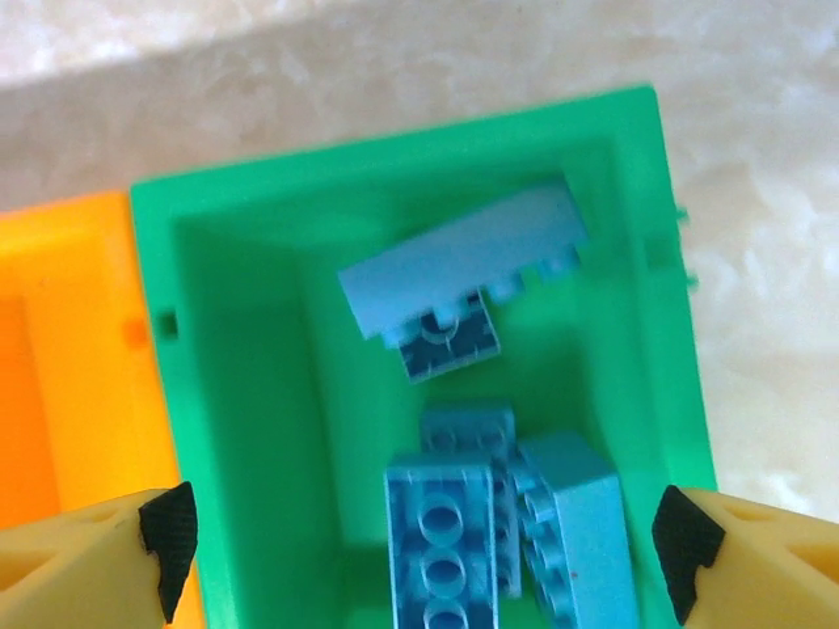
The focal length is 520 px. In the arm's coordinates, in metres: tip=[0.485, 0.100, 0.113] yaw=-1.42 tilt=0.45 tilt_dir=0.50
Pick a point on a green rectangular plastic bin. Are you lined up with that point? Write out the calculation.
Green rectangular plastic bin: at (393, 164)
Spot straight below the gripper: (458, 420)
Error right in the picture ≈ -0.010 m
Error up in the picture ≈ 0.069 m
Picture right, in the arm's axes = (cos(yaw), sin(yaw)) = (cos(-1.42), sin(-1.42)) = (0.150, -0.989)
Picture up, in the arm's axes = (-sin(yaw), cos(yaw)) = (0.989, 0.150)
Move = error right × picture right + error up × picture up = -0.010 × (0.150, -0.989) + 0.069 × (0.989, 0.150) = (0.067, 0.020) m
New position = tip + move = (0.485, 0.100) + (0.067, 0.020) = (0.552, 0.120) m
Distance to move = √(0.067² + 0.020²) = 0.070 m
Lined up (within 0.02 m)? 0.070 ≥ 0.02, so no
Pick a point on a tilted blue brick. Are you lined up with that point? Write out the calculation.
Tilted blue brick: at (459, 269)
Spot straight below the gripper: (458, 420)
Error right in the picture ≈ 0.003 m
Error up in the picture ≈ 0.047 m
Picture right, in the arm's axes = (cos(yaw), sin(yaw)) = (cos(-1.42), sin(-1.42)) = (0.150, -0.989)
Picture up, in the arm's axes = (-sin(yaw), cos(yaw)) = (0.989, 0.150)
Move = error right × picture right + error up × picture up = 0.003 × (0.150, -0.989) + 0.047 × (0.989, 0.150) = (0.047, 0.004) m
New position = tip + move = (0.485, 0.100) + (0.047, 0.004) = (0.532, 0.104) m
Distance to move = √(0.047² + 0.004²) = 0.047 m
Lined up (within 0.02 m)? 0.047 ≥ 0.02, so no
